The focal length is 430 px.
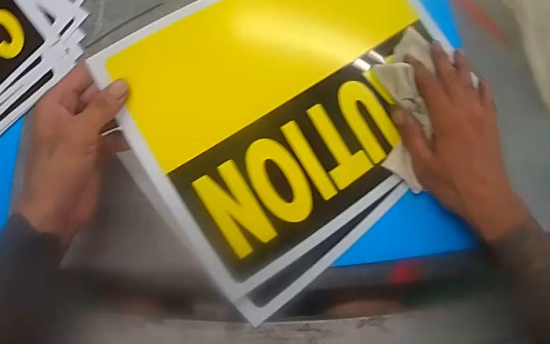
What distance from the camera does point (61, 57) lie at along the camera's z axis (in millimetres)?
426

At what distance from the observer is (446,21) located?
1.476 feet

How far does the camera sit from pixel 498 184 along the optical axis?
13.95 inches

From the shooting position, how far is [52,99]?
0.318m

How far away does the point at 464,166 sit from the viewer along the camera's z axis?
359 mm

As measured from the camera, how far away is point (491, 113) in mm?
400
